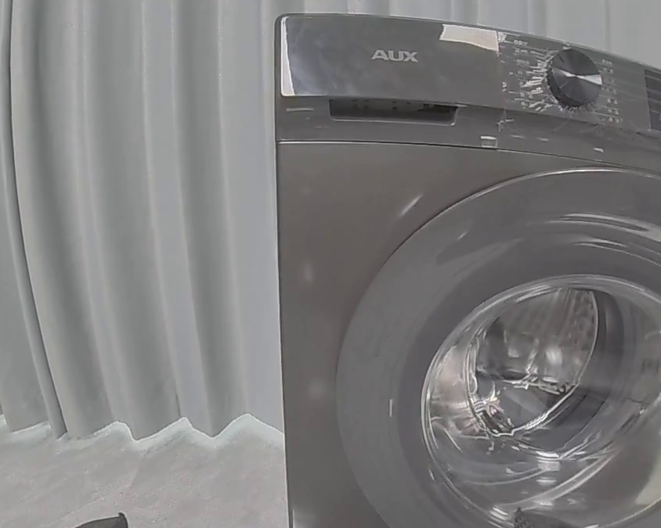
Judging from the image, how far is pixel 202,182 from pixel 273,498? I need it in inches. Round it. 29 inches
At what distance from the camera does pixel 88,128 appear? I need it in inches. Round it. 32 inches
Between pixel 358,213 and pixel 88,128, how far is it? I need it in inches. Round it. 29 inches
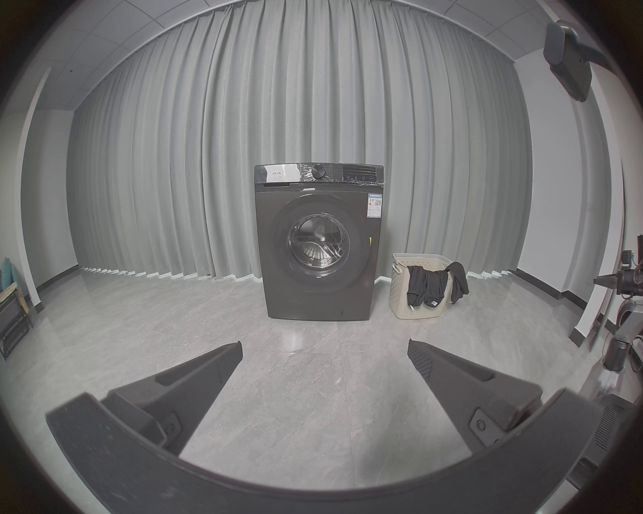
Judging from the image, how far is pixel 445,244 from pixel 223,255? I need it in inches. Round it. 80 inches
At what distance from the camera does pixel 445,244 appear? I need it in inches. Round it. 56 inches
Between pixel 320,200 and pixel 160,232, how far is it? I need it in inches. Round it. 63 inches
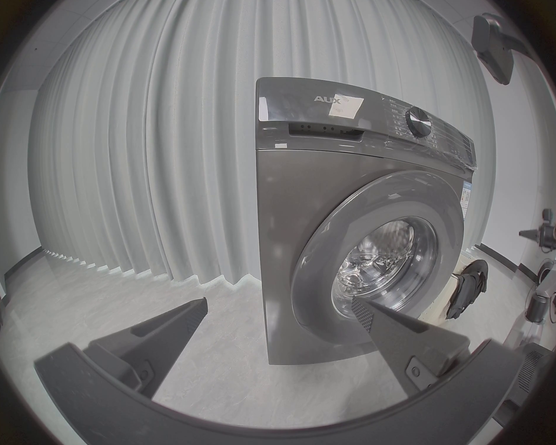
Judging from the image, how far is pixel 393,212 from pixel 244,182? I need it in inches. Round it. 27 inches
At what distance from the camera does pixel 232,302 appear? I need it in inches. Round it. 31 inches
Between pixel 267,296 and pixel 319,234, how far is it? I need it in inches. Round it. 7 inches
